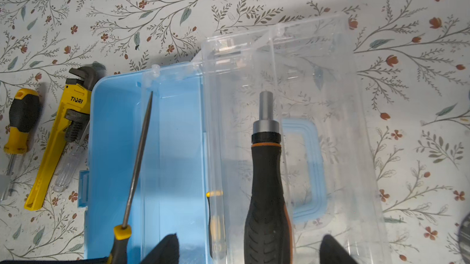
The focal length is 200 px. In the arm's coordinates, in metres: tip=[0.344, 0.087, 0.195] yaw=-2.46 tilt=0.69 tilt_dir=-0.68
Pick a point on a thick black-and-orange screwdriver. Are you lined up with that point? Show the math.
Thick black-and-orange screwdriver: pixel (267, 206)
Spot straight below the gripper: (259, 223)
Error right in the picture ≈ 0.007 m
Error up in the picture ≈ 0.011 m
Picture right, in the arm's axes = (cos(yaw), sin(yaw)) = (cos(-2.46), sin(-2.46)) = (-0.777, -0.630)
Picture up, in the arm's axes = (-sin(yaw), cos(yaw)) = (0.630, -0.777)
Move = error right * picture right + error up * picture up = 0.007 * (-0.777, -0.630) + 0.011 * (0.630, -0.777) = (0.001, -0.013) m
Target = tip + move = (0.344, 0.087) + (0.001, -0.013) = (0.345, 0.074) m
Length of the move = sqrt(0.001^2 + (-0.013)^2) = 0.013 m
Lined up (within 0.02 m)? 0.013 < 0.02, so yes
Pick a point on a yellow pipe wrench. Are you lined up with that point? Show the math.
Yellow pipe wrench: pixel (58, 147)
Spot straight below the gripper: (259, 223)
Error right in the picture ≈ -0.355 m
Error up in the picture ≈ 0.080 m
Picture right, in the arm's axes = (cos(yaw), sin(yaw)) = (cos(-2.46), sin(-2.46)) = (-0.777, -0.630)
Picture up, in the arm's axes = (-sin(yaw), cos(yaw)) = (0.630, -0.777)
Move = error right * picture right + error up * picture up = -0.355 * (-0.777, -0.630) + 0.080 * (0.630, -0.777) = (0.326, 0.161) m
Target = tip + move = (0.344, 0.087) + (0.326, 0.161) = (0.670, 0.248) m
Length of the move = sqrt(0.326^2 + 0.161^2) = 0.364 m
Lined up (within 0.02 m)? 0.364 >= 0.02, so no
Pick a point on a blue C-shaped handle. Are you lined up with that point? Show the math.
Blue C-shaped handle: pixel (316, 175)
Spot straight below the gripper: (259, 223)
Error right in the picture ≈ 0.063 m
Error up in the picture ≈ 0.031 m
Picture right, in the arm's axes = (cos(yaw), sin(yaw)) = (cos(-2.46), sin(-2.46)) = (-0.777, -0.630)
Picture up, in the arm's axes = (-sin(yaw), cos(yaw)) = (0.630, -0.777)
Move = error right * picture right + error up * picture up = 0.063 * (-0.777, -0.630) + 0.031 * (0.630, -0.777) = (-0.029, -0.064) m
Target = tip + move = (0.344, 0.087) + (-0.029, -0.064) = (0.315, 0.023) m
Length of the move = sqrt((-0.029)^2 + (-0.064)^2) = 0.070 m
Lined up (within 0.02 m)? 0.070 >= 0.02, so no
